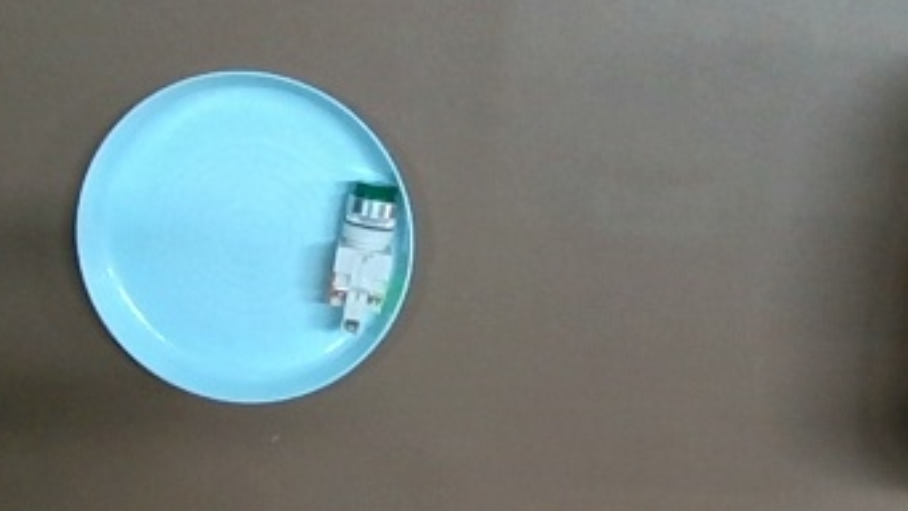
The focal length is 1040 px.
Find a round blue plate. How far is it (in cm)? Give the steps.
Position in the image: (214, 195)
Edges: (78, 236), (411, 236)
Size in pixels = 411 - 78 = 333 px
Physical size: about 18.4 cm
Distance = focal length * physical size / size in pixels = 1040 * 18.4 / 333 = 57.5 cm
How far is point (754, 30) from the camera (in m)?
0.554
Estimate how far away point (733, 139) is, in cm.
56.8
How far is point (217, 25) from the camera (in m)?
0.554
